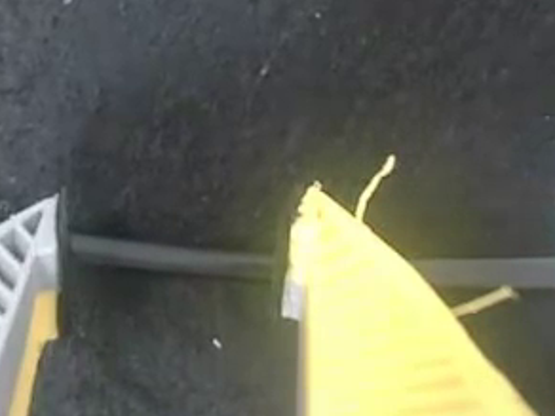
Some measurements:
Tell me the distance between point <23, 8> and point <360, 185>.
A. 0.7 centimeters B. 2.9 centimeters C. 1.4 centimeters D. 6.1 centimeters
D. 6.1 centimeters

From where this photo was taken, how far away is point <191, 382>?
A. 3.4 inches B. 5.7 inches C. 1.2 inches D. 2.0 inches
B. 5.7 inches

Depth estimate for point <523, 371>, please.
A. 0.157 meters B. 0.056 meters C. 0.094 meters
A. 0.157 meters

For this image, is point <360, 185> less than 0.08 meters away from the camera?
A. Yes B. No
B. No

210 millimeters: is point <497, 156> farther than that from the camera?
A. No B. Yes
A. No

